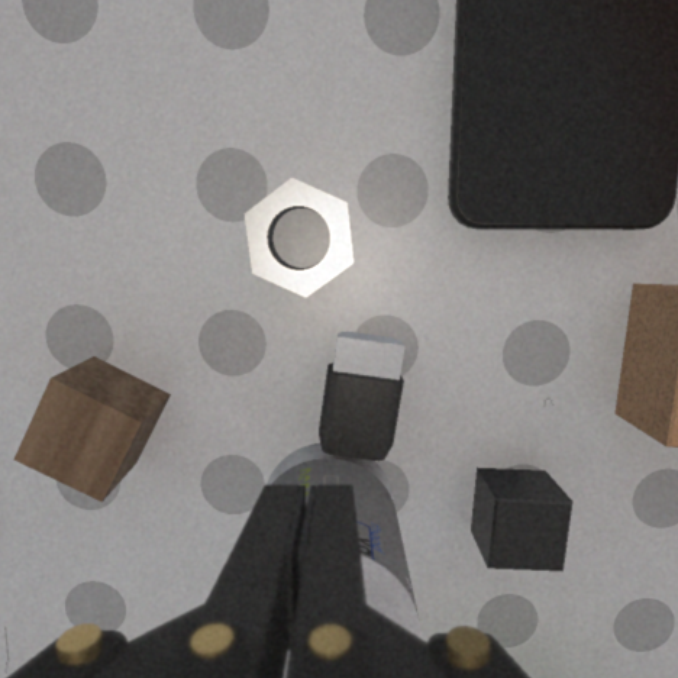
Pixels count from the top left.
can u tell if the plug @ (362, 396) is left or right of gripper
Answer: Right, no doubt.
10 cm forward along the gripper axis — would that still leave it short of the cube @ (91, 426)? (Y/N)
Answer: N
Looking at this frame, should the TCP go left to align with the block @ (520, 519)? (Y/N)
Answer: N
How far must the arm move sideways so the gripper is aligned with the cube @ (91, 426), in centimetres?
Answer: Just about 7.3 cm to the left.
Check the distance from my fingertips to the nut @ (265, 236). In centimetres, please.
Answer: 9.5 cm, roughly.
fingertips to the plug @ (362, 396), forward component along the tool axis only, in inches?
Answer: It's 3.0 in.
